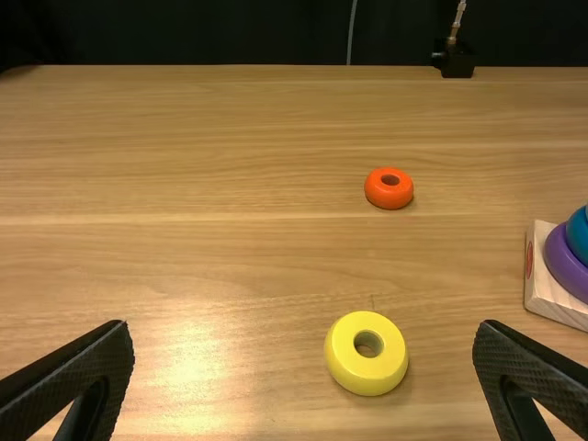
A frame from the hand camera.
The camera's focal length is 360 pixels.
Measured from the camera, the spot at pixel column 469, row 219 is 0.313 m away.
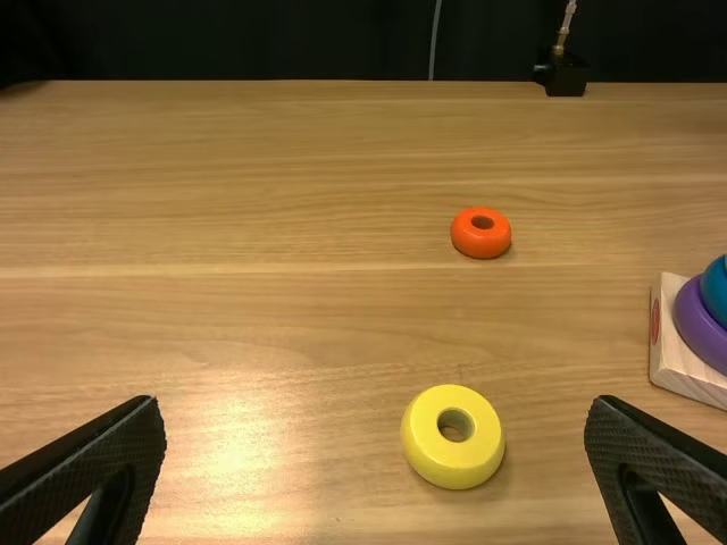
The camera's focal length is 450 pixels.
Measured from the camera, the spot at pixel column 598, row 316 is 0.282 m away.
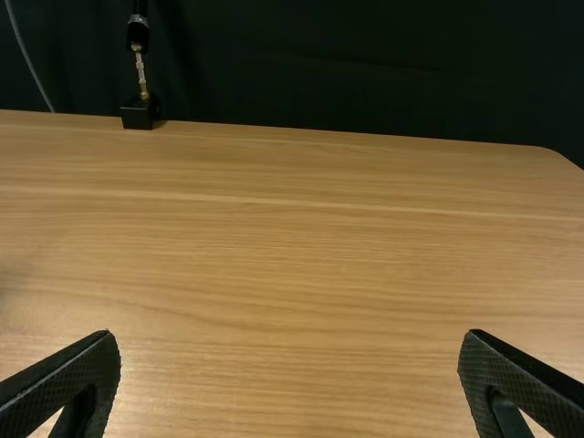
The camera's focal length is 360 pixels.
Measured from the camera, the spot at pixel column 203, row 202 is 0.410 m away.
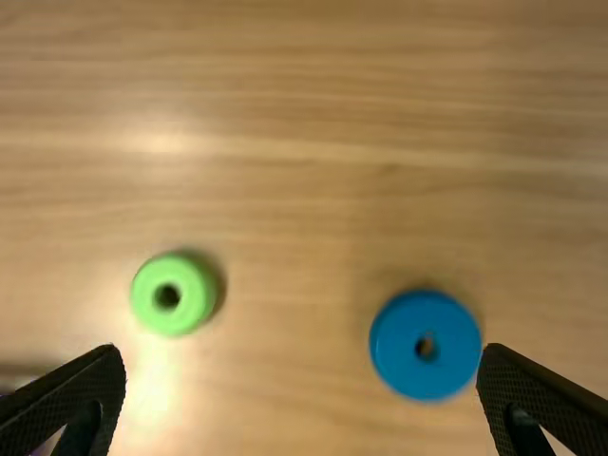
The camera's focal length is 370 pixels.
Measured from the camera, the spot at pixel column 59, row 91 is 0.253 m away.
